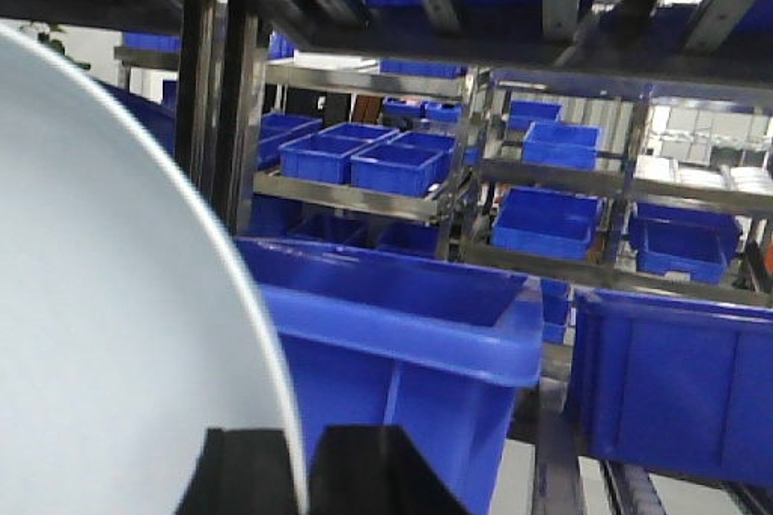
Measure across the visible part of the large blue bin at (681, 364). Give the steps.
Physical span ≈ 18.2 cm
Endpoints: (670, 468), (688, 301)
Span in pixels = √((688 - 670)² + (468 - 301)²) = 168 px
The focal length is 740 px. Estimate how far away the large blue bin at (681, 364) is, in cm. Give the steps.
Distance = focal length × physical span / span in pixels = 740 × 18.2 / 168 = 80.2 cm
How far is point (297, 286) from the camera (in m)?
0.795
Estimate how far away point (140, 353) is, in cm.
14.9
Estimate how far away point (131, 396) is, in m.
0.151
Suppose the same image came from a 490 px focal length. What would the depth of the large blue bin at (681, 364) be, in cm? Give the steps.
Distance = focal length × physical span / span in pixels = 490 × 18.2 / 168 = 53.1 cm
